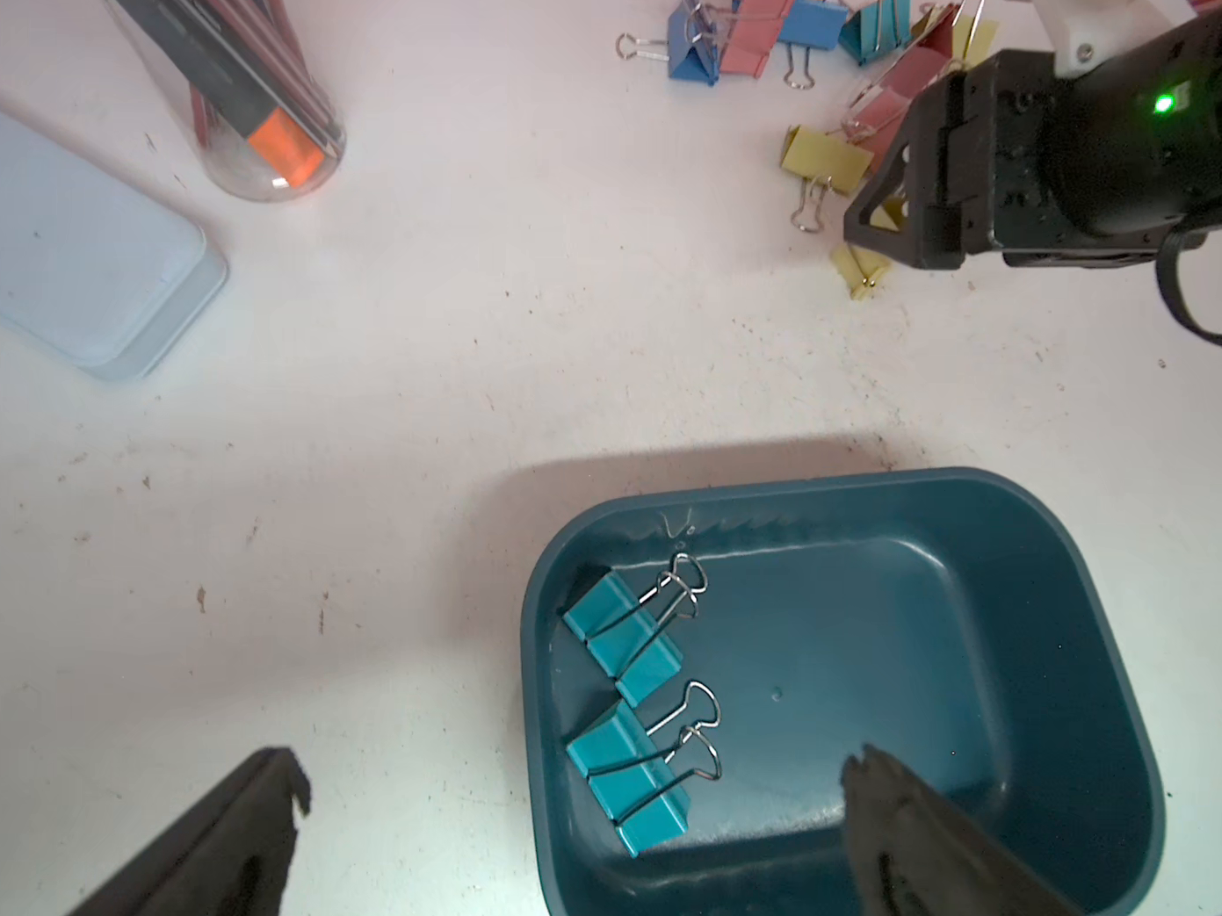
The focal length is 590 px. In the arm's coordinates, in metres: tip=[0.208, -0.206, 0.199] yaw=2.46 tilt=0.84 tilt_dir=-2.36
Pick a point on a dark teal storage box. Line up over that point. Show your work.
Dark teal storage box: pixel (900, 623)
Spot straight below the gripper: (526, 737)
Offset right in the image: about 0.193 m
Offset up in the image: about 0.043 m
Image right, in the arm's axes = (cos(yaw), sin(yaw)) = (cos(2.46), sin(2.46)) = (-0.777, 0.630)
Image up, in the arm's axes = (-sin(yaw), cos(yaw)) = (-0.630, -0.777)
Move = offset right * image right + offset up * image up = 0.193 * (-0.777, 0.630) + 0.043 * (-0.630, -0.777) = (-0.177, 0.088) m
New position = tip + move = (0.208, -0.206) + (-0.177, 0.088) = (0.031, -0.118) m
Length of the move = sqrt((-0.177)^2 + 0.088^2) = 0.198 m
Lined up already (within 0.02 m)? 0.198 >= 0.02, so no
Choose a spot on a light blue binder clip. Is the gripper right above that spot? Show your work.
Light blue binder clip: pixel (612, 620)
Spot straight below the gripper: (526, 737)
Offset right in the image: about 0.041 m
Offset up in the image: about 0.043 m
Image right, in the arm's axes = (cos(yaw), sin(yaw)) = (cos(2.46), sin(2.46)) = (-0.777, 0.630)
Image up, in the arm's axes = (-sin(yaw), cos(yaw)) = (-0.630, -0.777)
Move = offset right * image right + offset up * image up = 0.041 * (-0.777, 0.630) + 0.043 * (-0.630, -0.777) = (-0.059, -0.008) m
New position = tip + move = (0.208, -0.206) + (-0.059, -0.008) = (0.149, -0.214) m
Length of the move = sqrt((-0.059)^2 + (-0.008)^2) = 0.060 m
Lined up (within 0.02 m)? 0.060 >= 0.02, so no
